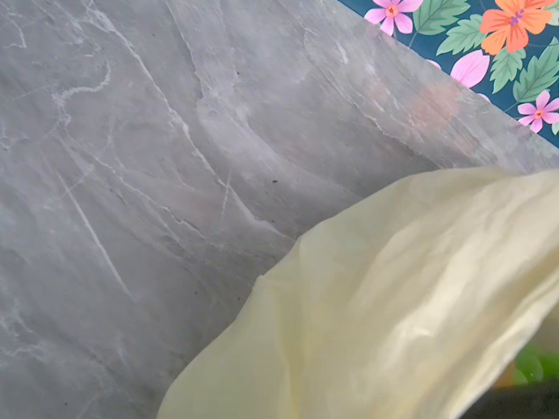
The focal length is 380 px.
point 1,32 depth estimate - 8.8 inches
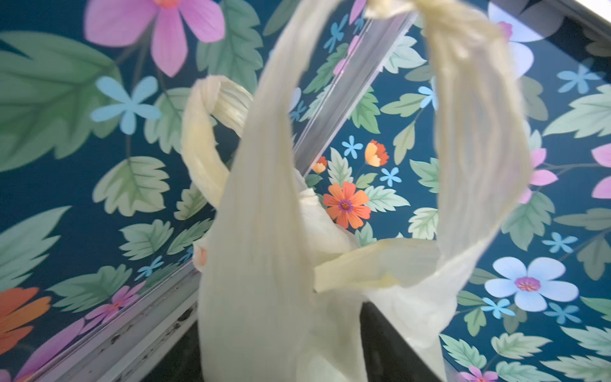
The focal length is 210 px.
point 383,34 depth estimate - 9.8 inches
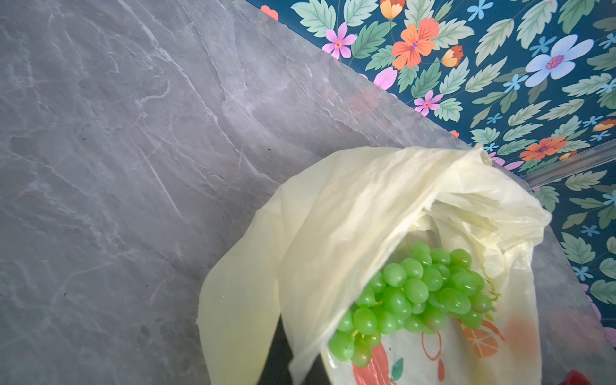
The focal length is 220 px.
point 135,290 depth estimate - 5.3 inches
